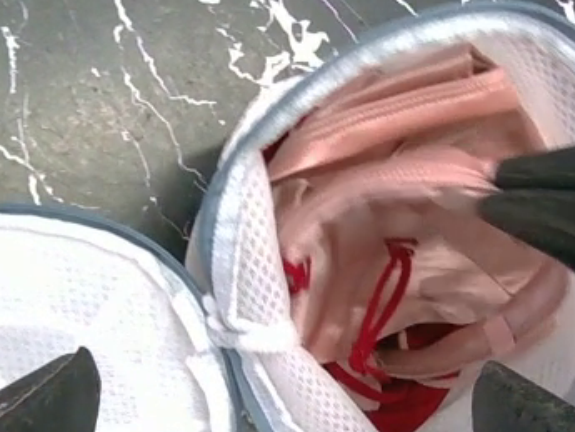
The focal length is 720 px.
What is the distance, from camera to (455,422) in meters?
0.26

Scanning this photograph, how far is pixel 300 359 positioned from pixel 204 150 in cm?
12.3

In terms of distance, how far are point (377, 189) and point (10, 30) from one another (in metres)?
0.17

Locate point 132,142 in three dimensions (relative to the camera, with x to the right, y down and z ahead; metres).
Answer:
(-0.068, -0.031, 0.320)

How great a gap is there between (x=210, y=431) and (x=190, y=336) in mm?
41

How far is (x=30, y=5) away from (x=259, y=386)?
0.19 metres

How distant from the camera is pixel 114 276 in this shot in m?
0.26

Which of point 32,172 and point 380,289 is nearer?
point 380,289

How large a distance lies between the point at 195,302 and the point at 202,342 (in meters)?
0.01

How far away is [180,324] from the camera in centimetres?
25.8

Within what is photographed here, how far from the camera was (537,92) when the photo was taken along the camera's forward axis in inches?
10.04

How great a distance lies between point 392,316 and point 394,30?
0.10 m

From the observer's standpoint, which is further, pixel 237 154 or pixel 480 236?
pixel 480 236

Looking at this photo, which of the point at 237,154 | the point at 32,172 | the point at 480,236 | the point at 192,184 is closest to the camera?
the point at 237,154

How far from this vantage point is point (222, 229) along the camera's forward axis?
0.773 ft

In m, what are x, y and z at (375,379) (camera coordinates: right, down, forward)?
(0.033, 0.061, 0.265)

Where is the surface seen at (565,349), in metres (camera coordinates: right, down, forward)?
(0.101, 0.048, 0.257)

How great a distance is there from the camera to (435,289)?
26.7 cm

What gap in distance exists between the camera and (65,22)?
313 millimetres

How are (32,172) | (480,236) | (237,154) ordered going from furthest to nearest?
(32,172) → (480,236) → (237,154)

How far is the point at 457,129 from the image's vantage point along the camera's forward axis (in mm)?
259

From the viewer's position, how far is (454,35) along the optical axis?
0.24 metres

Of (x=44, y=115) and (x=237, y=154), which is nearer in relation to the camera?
(x=237, y=154)
